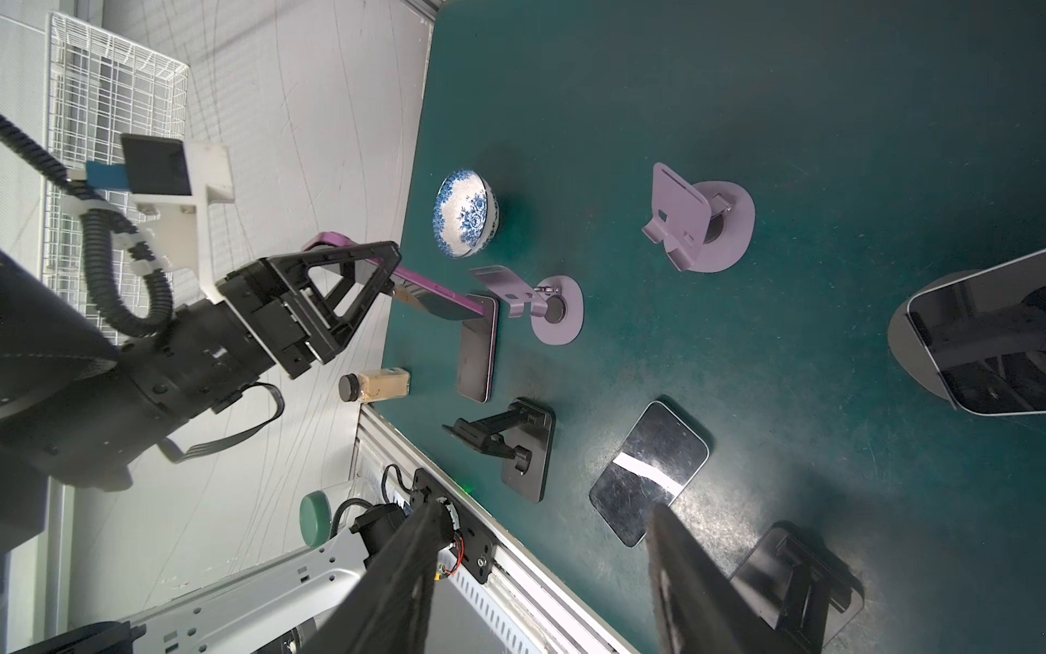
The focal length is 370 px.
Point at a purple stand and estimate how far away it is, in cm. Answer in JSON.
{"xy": [703, 223], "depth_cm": 28.6}
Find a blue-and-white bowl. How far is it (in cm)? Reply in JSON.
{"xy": [466, 203], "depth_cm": 53.2}
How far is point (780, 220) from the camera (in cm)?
33.0
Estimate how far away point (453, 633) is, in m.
0.571
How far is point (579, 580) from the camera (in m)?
0.439
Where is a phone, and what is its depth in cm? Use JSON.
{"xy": [662, 455], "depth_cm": 37.7}
